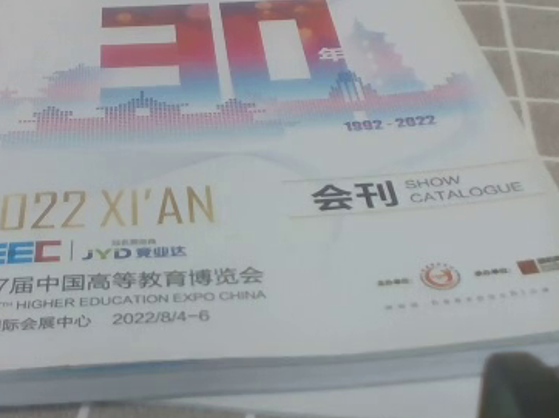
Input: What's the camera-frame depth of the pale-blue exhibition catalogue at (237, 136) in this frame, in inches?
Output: 13.2 in.
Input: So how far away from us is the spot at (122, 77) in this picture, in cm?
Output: 36.3 cm.
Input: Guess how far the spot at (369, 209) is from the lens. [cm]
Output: 30.9 cm.
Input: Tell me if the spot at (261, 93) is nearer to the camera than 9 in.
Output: No.
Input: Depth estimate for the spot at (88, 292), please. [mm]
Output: 275 mm.
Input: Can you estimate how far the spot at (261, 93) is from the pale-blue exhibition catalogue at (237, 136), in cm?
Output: 2.9 cm.
